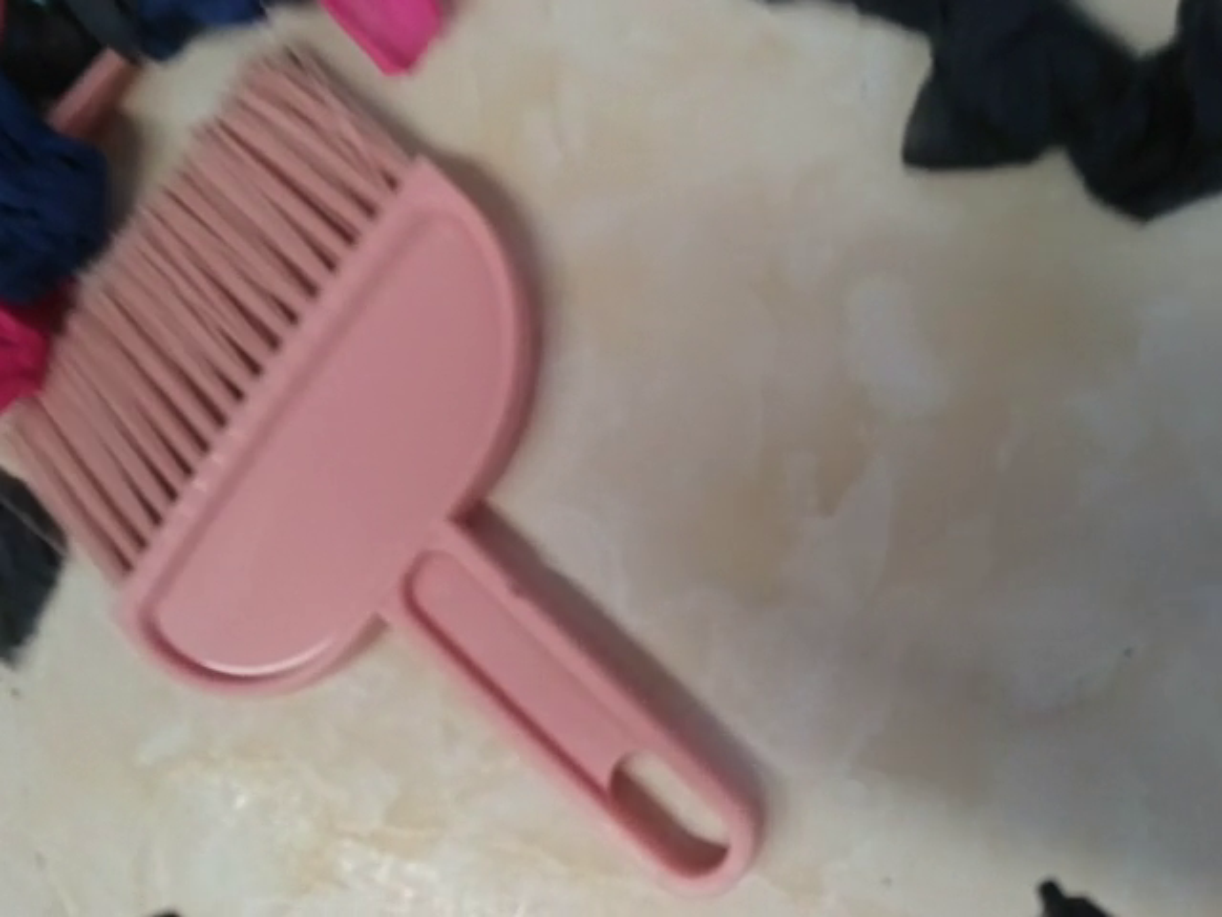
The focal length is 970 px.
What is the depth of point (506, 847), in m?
0.17
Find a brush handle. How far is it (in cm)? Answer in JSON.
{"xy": [566, 707], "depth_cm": 17.1}
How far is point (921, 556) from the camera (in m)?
0.15
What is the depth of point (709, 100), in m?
0.18
